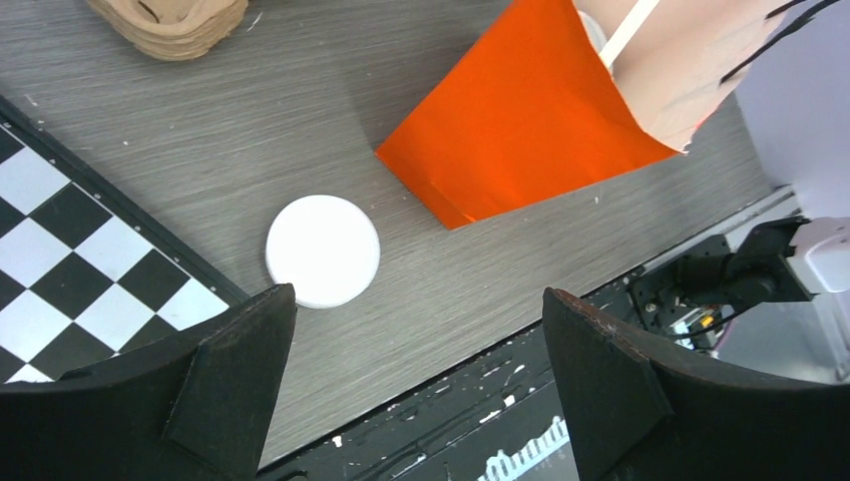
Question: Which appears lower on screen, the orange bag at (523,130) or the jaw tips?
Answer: The jaw tips

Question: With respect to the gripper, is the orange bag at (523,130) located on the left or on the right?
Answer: Right

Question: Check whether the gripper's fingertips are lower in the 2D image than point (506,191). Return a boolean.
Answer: True

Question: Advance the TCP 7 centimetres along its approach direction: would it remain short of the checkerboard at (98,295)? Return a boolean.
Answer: True

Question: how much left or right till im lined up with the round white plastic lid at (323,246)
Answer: Left by 8.0 centimetres

